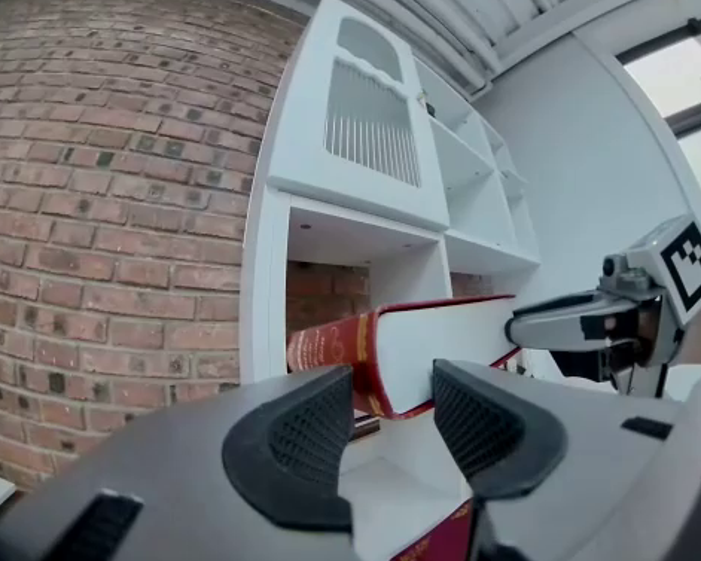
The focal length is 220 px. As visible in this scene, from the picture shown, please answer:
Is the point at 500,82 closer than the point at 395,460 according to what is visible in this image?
No

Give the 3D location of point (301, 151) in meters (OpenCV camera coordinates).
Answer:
(-0.061, -0.148, 0.238)

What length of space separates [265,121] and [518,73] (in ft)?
5.413

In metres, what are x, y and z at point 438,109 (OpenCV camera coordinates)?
(0.316, -0.665, 0.680)

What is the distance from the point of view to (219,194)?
47.9cm

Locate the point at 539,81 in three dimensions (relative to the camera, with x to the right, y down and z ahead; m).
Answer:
(1.096, -1.225, 0.751)

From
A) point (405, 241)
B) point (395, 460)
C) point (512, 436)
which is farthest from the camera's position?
point (395, 460)

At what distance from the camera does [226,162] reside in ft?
1.616

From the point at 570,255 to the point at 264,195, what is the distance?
1016 millimetres

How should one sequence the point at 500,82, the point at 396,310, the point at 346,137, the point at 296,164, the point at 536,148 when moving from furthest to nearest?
the point at 500,82, the point at 536,148, the point at 346,137, the point at 296,164, the point at 396,310

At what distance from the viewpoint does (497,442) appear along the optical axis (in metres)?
0.063

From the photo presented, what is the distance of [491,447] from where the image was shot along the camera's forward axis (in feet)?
0.216

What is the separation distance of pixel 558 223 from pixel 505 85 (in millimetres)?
1128

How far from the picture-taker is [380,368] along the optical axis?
4.32 inches

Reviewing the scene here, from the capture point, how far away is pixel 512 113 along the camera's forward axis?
913 millimetres

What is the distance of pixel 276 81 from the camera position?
0.581 meters

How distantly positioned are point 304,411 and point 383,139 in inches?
14.71

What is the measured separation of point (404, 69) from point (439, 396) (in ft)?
2.133

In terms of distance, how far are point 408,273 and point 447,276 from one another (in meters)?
0.087

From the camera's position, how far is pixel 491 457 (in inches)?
2.57

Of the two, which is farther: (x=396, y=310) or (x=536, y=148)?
(x=536, y=148)

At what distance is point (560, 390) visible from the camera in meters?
0.060

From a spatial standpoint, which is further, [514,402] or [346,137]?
[346,137]
